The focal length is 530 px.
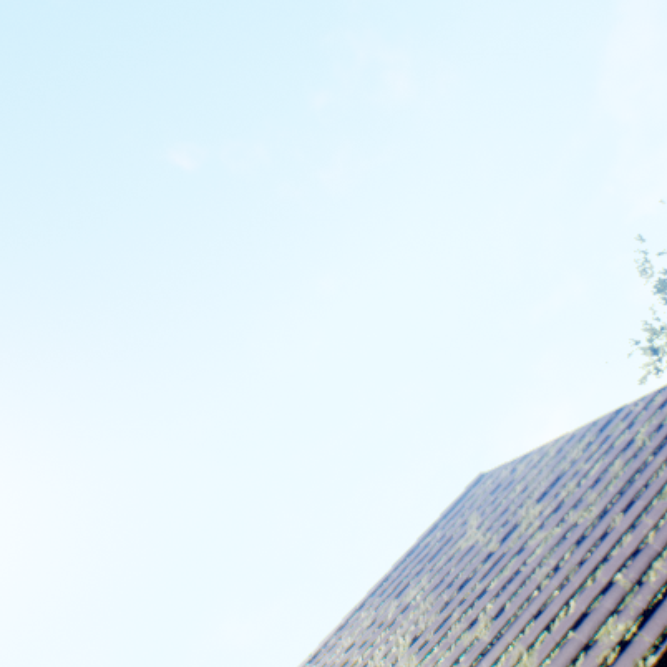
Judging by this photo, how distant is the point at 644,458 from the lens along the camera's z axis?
7033 millimetres

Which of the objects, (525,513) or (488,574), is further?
(525,513)

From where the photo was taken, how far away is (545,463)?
9.40 metres

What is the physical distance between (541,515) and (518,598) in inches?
60.0

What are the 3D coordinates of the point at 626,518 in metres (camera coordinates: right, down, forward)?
(3.67, 2.28, 6.41)

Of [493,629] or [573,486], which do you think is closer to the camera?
[493,629]

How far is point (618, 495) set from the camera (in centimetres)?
691

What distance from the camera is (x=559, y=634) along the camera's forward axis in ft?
19.3

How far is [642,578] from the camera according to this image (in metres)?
5.47

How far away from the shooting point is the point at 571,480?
8193 mm

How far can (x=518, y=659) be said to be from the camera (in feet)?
20.1

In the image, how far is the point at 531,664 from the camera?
19.3 feet

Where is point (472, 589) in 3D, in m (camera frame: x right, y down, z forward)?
(2.15, 3.82, 8.13)

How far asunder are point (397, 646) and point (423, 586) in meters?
1.15

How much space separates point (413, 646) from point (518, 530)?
230 cm

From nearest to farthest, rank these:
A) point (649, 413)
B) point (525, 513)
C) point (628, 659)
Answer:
point (628, 659)
point (649, 413)
point (525, 513)

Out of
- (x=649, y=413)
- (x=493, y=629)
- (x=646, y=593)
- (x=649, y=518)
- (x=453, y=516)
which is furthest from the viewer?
(x=453, y=516)

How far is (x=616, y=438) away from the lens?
8.05 meters

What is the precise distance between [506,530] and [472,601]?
1.32 metres

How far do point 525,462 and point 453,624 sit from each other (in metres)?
3.50

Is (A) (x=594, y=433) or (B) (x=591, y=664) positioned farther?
(A) (x=594, y=433)

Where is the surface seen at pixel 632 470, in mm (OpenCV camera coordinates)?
(4164, 1880, 7054)

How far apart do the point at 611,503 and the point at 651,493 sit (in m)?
0.63
